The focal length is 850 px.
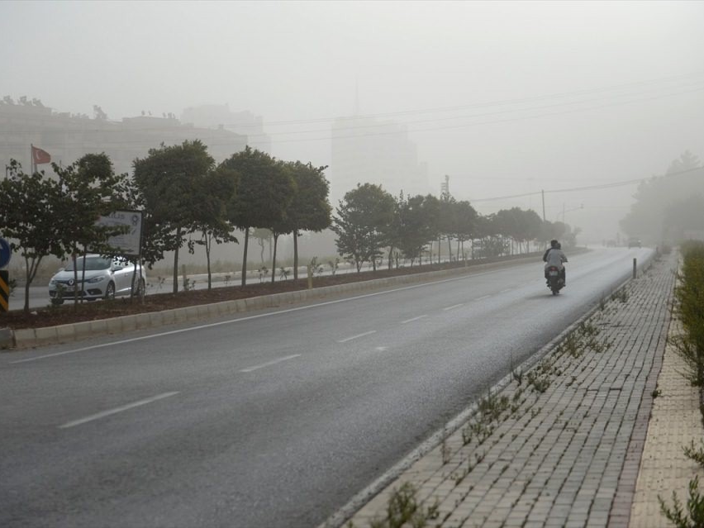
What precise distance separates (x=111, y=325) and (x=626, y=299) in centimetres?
1426

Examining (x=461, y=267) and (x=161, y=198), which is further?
(x=461, y=267)

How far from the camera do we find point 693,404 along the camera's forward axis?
8.21m

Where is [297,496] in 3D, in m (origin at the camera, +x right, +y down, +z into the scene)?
(-0.36, 1.50, 5.49)

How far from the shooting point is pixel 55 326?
1552 cm

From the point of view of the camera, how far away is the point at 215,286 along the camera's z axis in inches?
1436

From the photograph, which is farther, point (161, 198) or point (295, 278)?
point (295, 278)

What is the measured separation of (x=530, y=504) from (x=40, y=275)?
1580 inches

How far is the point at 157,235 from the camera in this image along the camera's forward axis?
22.8 metres

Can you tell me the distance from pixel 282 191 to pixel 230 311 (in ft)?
24.9

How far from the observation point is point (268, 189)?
92.5 ft

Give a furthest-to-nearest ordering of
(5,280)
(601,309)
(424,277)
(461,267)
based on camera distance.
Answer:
1. (461,267)
2. (424,277)
3. (601,309)
4. (5,280)

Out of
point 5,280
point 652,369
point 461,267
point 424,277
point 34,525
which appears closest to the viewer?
point 34,525

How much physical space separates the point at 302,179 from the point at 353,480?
27.8 metres

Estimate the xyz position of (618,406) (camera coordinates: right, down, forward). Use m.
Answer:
(2.59, 1.39, 8.32)

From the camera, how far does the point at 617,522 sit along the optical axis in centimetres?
461

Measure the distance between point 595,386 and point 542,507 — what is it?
4979mm

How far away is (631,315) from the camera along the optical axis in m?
19.2

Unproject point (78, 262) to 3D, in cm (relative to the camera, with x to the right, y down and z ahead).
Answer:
(-878, -5, 2723)

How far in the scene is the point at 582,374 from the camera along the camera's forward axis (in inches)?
416

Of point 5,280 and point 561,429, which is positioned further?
point 5,280

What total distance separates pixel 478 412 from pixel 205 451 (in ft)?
9.62

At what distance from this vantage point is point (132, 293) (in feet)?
69.9
